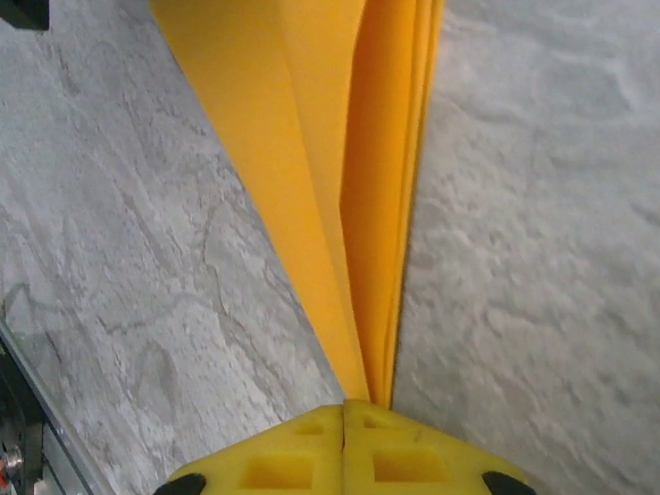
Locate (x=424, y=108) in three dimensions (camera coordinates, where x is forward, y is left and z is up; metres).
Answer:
(0.079, -0.017, 0.025)

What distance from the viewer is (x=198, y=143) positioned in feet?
0.43

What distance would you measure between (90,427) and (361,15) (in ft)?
0.72

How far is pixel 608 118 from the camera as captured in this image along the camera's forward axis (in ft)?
0.20

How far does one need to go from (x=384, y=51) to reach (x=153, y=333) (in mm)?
127

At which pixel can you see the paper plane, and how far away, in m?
(316,122), 0.088 m

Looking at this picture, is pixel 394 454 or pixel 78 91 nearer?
pixel 394 454

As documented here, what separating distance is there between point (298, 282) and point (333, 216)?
0.02m

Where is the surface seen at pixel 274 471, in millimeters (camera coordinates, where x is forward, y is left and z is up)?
(71, 9, -37)

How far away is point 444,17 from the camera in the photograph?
0.08m

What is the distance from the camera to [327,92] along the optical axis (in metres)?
0.08

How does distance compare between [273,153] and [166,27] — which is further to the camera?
[166,27]

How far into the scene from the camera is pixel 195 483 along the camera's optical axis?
0.06 metres

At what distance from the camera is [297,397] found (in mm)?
108

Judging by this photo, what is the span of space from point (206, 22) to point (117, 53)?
0.07 meters

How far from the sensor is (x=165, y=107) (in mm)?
142

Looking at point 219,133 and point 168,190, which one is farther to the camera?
point 168,190

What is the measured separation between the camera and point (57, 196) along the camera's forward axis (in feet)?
0.72
